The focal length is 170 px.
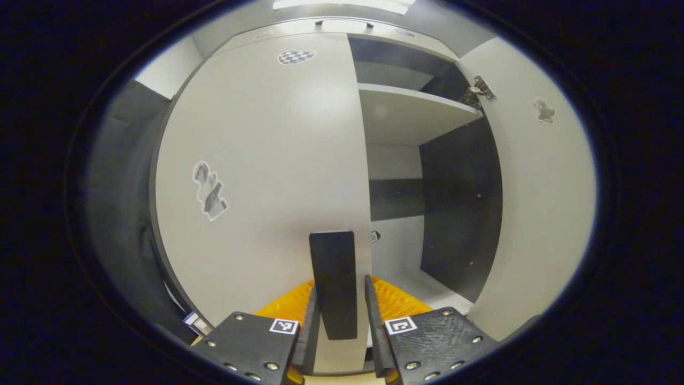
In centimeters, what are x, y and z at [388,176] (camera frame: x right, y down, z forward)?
(12.5, -5.4, 43.6)

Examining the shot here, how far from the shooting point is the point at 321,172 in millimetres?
140

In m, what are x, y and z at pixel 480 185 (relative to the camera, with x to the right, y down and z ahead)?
(0.262, -0.019, 0.244)

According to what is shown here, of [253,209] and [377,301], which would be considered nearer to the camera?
[377,301]

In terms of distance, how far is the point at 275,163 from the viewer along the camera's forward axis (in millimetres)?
136

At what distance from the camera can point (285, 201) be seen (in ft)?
0.443

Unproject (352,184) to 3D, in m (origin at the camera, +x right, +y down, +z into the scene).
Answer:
(0.009, -0.010, 0.143)

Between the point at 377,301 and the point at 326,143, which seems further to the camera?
the point at 326,143

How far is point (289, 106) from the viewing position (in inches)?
5.48

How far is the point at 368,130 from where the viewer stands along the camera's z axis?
32.6cm

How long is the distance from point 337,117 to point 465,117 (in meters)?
0.260

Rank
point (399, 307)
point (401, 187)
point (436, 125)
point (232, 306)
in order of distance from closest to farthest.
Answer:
point (399, 307) → point (232, 306) → point (436, 125) → point (401, 187)

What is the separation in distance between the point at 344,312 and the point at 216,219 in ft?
0.471

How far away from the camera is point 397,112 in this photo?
24.0 centimetres

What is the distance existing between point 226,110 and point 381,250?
0.477 meters

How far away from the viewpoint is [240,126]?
0.434 feet

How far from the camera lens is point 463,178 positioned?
29.0 centimetres

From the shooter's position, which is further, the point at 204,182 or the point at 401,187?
the point at 401,187

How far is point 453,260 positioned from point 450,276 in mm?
55

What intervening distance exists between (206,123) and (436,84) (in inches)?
17.69

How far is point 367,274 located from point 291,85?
0.226 metres

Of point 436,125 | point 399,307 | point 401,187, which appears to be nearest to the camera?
point 399,307

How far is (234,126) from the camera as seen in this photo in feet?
0.431
